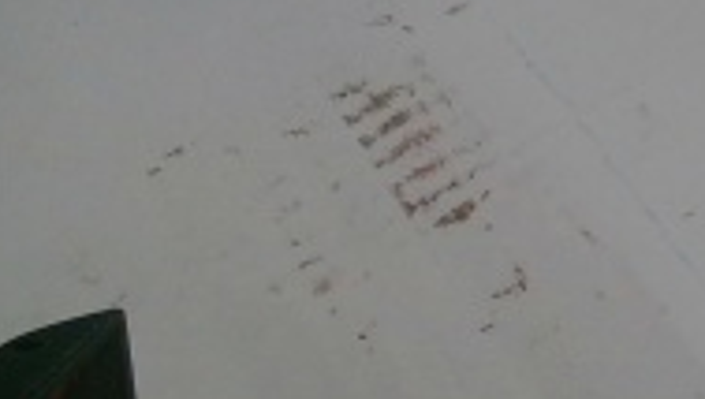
**Tell me the depth offset from the surface at [110, 251] to the surface at [255, 9]. Use millimeters. Use a full sentence.**
Relative to the camera, the surface at [255, 9] is deeper than the surface at [110, 251] by 53 millimeters.

**If I drew a straight line from the surface at [415, 76] to the surface at [110, 251], how long would it be in millimeters? Use a full sentence.**
The surface at [415, 76] and the surface at [110, 251] sit about 130 millimeters from each other.

**Please compute the straight-line distance between the surface at [95, 68] and the surface at [304, 270]. Use millimeters. Use a full sentence.**
The segment joining the surface at [95, 68] and the surface at [304, 270] has a length of 118 millimeters.

**how far is it the surface at [580, 285] to the surface at [587, 218]
Use millimeters. Use a full sentence.**
The distance of the surface at [580, 285] from the surface at [587, 218] is about 27 millimeters.

**Along the viewing direction, how far away is the surface at [587, 218] in millimeters? Use a full sentence.**
Relative to the camera, the surface at [587, 218] sits at a depth of 287 millimeters.

**How much distance separates the camera from the surface at [304, 270] in millimeters? Use a full sentence.**
The estimated depth of the surface at [304, 270] from the camera is 281 millimeters.

**which is nearer, the surface at [95, 68] or the surface at [580, 285]
Use a full sentence.**
Between the surface at [95, 68] and the surface at [580, 285], the lens is nearest to the surface at [580, 285].

